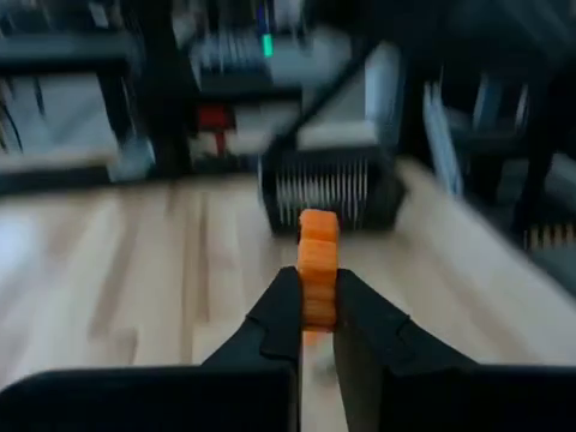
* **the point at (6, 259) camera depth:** 39.7 centimeters.
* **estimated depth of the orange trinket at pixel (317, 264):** 9.8 centimeters.
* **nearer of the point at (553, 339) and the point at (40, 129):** The point at (553, 339).
